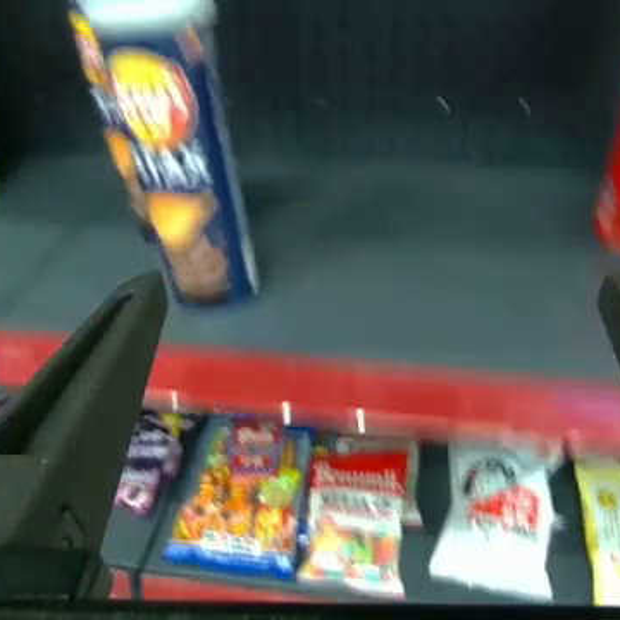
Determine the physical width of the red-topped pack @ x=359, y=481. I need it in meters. Roughly 0.116 m
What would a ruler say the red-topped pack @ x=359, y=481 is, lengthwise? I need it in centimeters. Roughly 16.5 cm
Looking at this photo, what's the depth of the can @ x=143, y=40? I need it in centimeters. Roughly 28.3 cm
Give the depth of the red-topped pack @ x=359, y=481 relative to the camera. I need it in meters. Roughly 0.745 m
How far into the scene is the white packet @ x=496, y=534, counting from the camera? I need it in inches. Roughly 27.3 in
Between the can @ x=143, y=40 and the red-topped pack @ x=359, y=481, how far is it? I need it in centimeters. Roughly 60.2 cm
